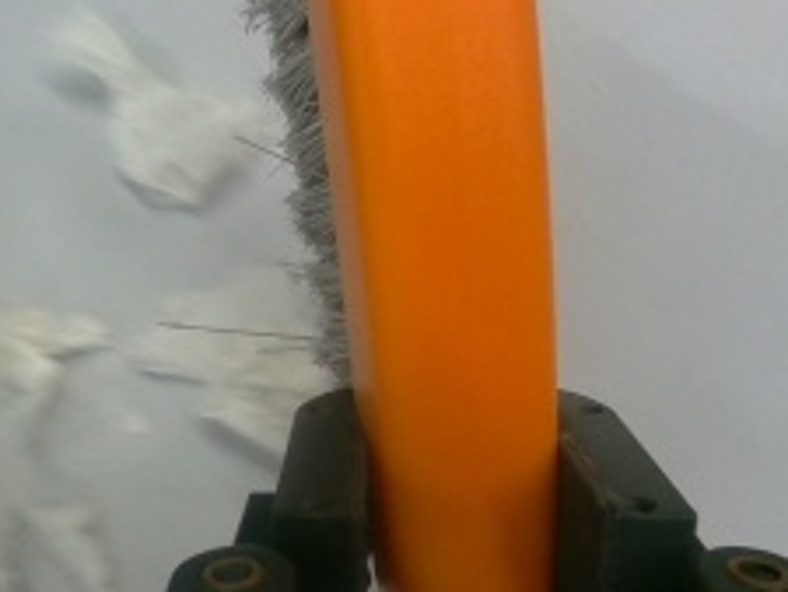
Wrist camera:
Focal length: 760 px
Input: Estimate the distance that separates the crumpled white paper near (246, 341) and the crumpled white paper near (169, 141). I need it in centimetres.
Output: 6.6 centimetres
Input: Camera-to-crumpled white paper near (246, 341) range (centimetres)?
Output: 20.2 centimetres
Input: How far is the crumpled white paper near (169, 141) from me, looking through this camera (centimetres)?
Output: 21.8 centimetres
